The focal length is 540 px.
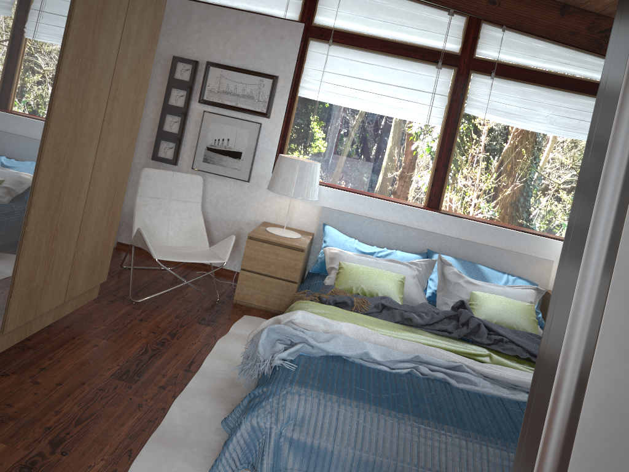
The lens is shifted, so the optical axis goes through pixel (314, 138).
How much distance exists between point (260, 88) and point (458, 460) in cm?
309

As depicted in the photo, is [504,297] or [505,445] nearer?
[505,445]

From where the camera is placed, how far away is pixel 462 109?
4.44 m

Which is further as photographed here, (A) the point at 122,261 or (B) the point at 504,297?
(A) the point at 122,261

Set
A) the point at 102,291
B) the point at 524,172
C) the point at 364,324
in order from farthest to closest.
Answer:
the point at 524,172 > the point at 102,291 > the point at 364,324

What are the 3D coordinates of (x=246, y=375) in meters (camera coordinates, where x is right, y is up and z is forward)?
(-0.33, -1.12, 2.55)

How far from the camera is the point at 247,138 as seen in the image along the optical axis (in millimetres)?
4446

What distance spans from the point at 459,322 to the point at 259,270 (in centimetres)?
143

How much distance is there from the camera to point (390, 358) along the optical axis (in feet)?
8.35

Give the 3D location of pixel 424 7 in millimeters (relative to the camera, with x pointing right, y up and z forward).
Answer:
(919, 1097, 4467)

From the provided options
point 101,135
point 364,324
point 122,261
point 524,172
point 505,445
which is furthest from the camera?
point 524,172

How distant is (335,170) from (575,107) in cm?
202

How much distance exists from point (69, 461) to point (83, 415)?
0.95 feet

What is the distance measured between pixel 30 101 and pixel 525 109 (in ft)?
11.9

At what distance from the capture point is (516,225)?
4406mm

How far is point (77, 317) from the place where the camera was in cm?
307

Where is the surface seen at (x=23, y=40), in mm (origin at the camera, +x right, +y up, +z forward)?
(-1070, 360, 1973)

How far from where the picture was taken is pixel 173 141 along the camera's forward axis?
4.50 metres

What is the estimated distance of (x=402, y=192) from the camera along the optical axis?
4500 mm

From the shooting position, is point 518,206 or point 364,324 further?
point 518,206

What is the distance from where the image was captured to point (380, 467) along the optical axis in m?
1.97

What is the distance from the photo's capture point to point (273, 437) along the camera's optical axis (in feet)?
6.50

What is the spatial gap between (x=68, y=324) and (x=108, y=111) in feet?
4.04
